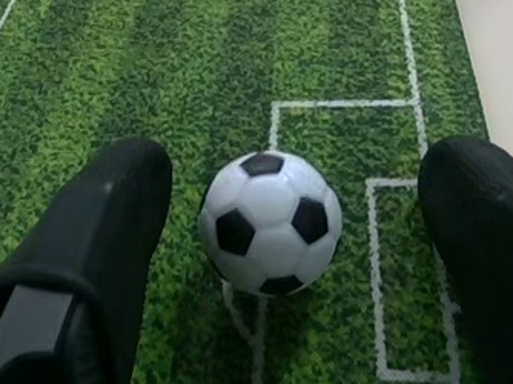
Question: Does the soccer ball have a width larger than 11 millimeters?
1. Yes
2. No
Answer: 1

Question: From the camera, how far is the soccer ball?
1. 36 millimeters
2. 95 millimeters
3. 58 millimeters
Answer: 2

